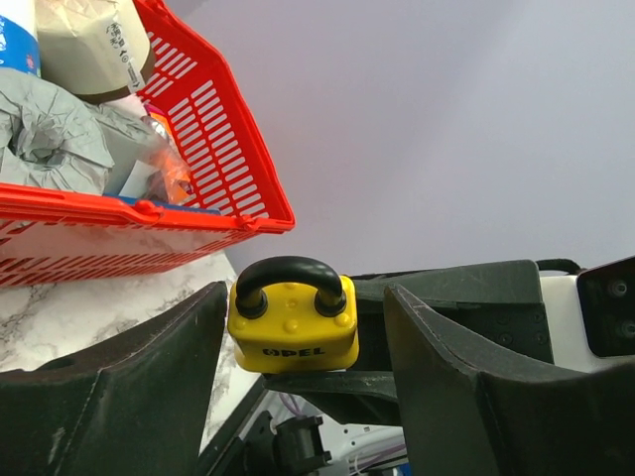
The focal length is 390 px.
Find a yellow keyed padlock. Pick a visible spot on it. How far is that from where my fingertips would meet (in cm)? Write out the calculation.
Where the fingertips would meet: pixel (303, 291), depth ≈ 14.9 cm
Yellow keyed padlock: pixel (292, 321), depth ≈ 12.9 cm
Forward = object depth - fingertip depth = 12.9 - 14.9 = -2.0 cm
Right of the fingertips ≈ -0.3 cm
Down from the fingertips ≈ 0.7 cm
Straight-line distance = √(forward² + right² + down²) = √((-2.0)² + (-0.3)² + 0.7²) = 2.1 cm
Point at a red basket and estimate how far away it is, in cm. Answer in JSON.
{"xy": [58, 235], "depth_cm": 30.9}
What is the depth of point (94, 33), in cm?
35.9
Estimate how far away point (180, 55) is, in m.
0.578
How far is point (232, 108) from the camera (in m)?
0.611
